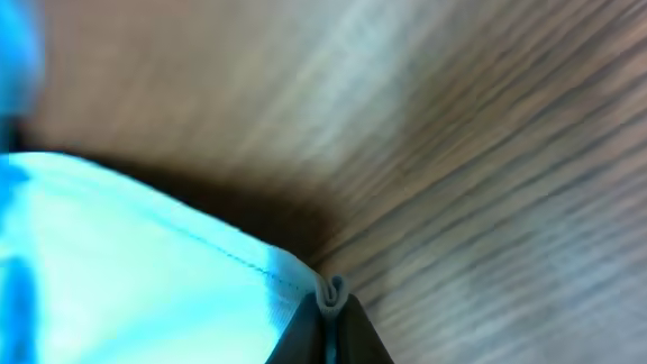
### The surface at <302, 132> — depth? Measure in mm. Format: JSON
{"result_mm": 141}

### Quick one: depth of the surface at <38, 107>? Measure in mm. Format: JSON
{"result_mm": 170}

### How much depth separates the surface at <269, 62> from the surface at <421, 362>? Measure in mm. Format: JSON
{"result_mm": 24}

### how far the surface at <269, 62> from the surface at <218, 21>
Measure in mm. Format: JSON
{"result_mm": 24}

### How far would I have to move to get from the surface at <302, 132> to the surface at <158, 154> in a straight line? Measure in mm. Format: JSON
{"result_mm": 68}

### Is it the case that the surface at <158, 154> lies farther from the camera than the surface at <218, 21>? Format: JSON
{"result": true}

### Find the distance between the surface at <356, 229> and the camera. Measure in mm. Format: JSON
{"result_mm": 148}

